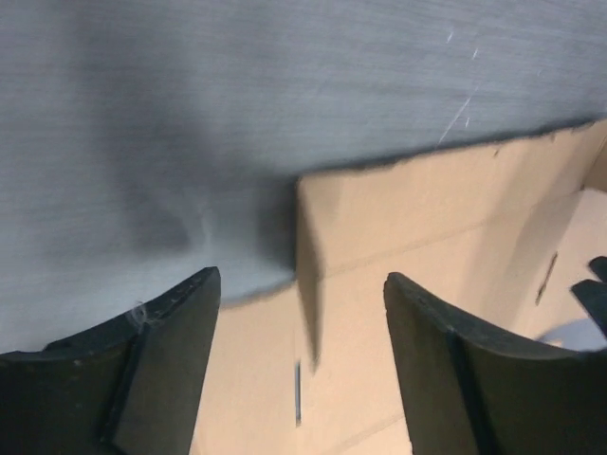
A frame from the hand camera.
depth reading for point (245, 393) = 214 mm
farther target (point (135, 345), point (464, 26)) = Point (464, 26)
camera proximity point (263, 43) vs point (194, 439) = Point (263, 43)
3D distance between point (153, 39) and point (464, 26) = 137 mm
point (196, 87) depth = 129 mm
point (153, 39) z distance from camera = 117 mm
